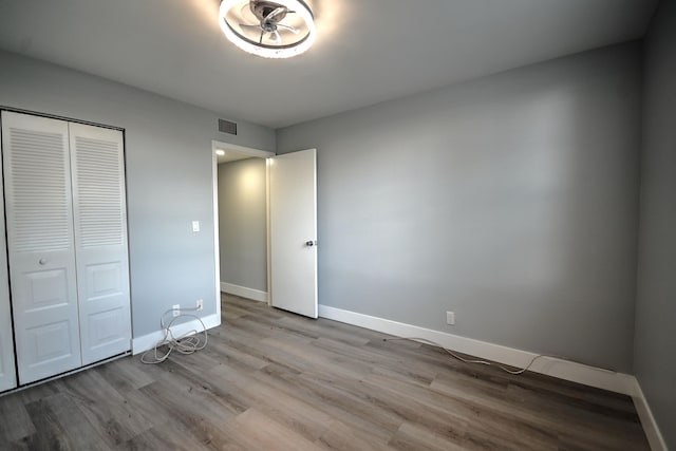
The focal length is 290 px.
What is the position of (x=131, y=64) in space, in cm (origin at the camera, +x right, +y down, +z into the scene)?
(-165, -128, 230)

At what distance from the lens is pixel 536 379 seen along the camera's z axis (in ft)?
7.45

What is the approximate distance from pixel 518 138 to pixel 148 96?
342cm

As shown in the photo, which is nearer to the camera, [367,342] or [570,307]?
[570,307]

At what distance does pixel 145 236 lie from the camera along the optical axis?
2801 millimetres

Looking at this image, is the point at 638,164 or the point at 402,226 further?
the point at 402,226

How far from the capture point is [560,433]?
172 centimetres

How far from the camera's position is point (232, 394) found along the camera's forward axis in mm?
2119

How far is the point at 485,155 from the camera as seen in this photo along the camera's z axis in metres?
2.55

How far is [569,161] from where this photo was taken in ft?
7.23

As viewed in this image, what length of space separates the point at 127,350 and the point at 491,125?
3918 mm

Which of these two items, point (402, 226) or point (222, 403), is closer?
point (222, 403)

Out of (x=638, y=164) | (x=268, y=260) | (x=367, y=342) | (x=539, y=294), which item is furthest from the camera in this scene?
(x=268, y=260)

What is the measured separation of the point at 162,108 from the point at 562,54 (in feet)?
11.7

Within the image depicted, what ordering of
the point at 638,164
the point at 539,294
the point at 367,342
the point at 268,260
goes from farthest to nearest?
the point at 268,260, the point at 367,342, the point at 539,294, the point at 638,164

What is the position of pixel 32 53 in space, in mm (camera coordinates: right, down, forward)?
(-2254, -1269, 2121)

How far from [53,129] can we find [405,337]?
11.9 feet

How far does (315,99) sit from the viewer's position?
302 centimetres

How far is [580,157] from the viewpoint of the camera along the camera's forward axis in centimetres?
217

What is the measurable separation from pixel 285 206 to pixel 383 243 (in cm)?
148

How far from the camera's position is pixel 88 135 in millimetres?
2465

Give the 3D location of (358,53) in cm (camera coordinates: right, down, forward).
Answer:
(15, -129, 215)

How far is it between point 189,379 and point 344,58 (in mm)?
2824
